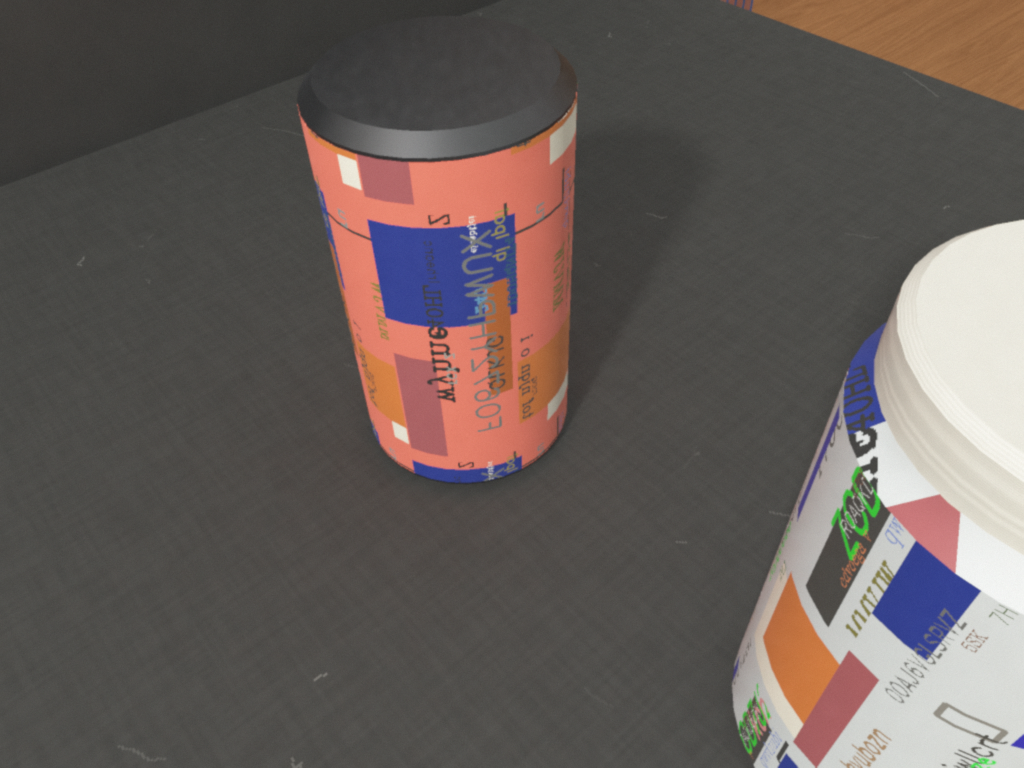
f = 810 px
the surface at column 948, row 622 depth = 4.5 in.
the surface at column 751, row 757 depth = 7.5 in.
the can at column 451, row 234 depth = 7.2 in.
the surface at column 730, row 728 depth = 8.0 in.
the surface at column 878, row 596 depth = 4.9 in.
